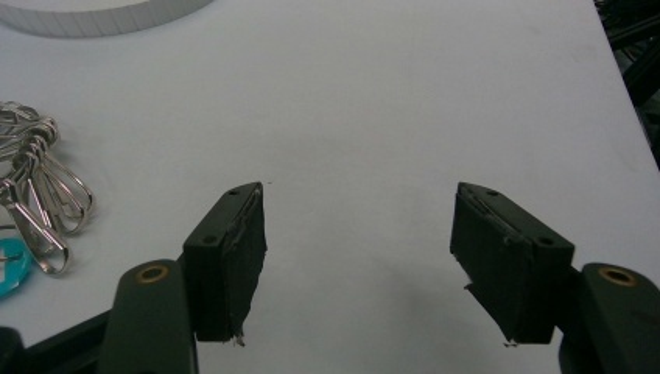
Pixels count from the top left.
The additional distance from the camera to the surface at column 156, row 69, beyond the surface at column 396, row 229, is 49 millimeters.
The depth of the surface at column 511, row 55 minus the depth of the surface at column 365, row 100 comes out to 27 millimeters.
In camera coordinates, the surface at column 491, row 158 has a depth of 160 millimeters.
Of the surface at column 525, row 220 and the surface at column 520, row 27, the lower depth value goes to the surface at column 525, row 220.
The estimated distance from the surface at column 365, row 100 to the surface at column 525, row 220 is 119 millimeters.
